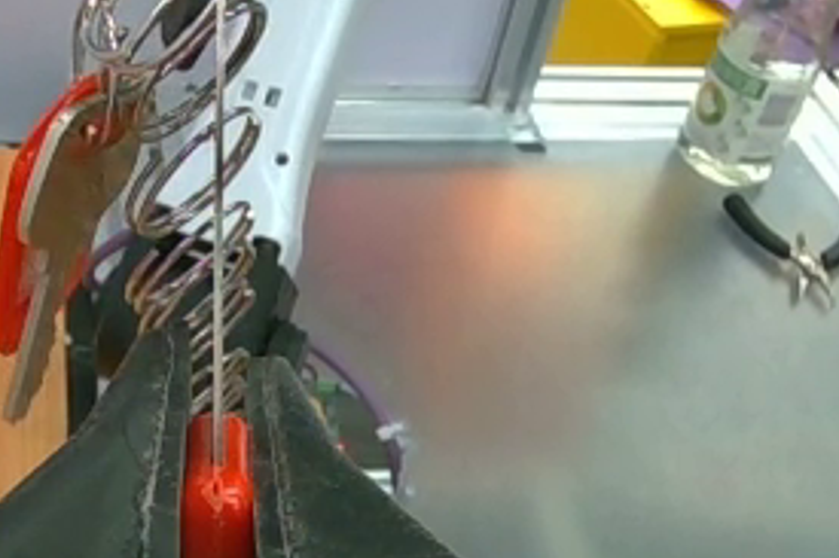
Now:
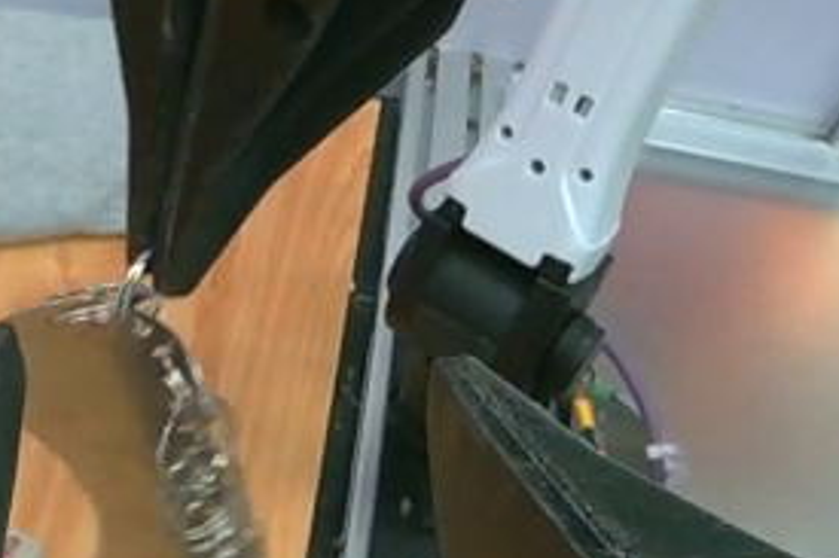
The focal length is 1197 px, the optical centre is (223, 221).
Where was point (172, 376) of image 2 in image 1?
moved
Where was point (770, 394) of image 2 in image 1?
[479, 351]
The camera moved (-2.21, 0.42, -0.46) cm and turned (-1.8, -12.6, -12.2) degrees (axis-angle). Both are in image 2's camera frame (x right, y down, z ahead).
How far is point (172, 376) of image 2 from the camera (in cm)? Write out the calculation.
Match in image 1: it moved, so can't triangulate
Depth: about 19.9 cm
